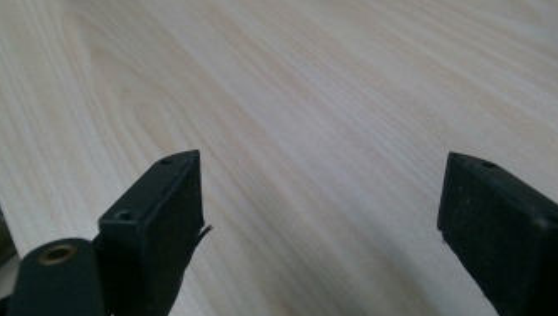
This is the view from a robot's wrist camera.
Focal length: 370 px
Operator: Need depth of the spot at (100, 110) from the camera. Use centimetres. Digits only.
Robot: 17.1
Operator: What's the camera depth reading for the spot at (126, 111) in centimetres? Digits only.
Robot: 16.8
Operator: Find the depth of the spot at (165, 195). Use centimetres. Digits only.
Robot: 7.7
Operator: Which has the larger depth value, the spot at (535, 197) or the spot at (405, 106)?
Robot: spot at (405, 106)
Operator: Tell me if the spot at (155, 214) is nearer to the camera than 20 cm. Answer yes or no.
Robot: yes
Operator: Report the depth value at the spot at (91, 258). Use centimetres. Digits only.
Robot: 6.3
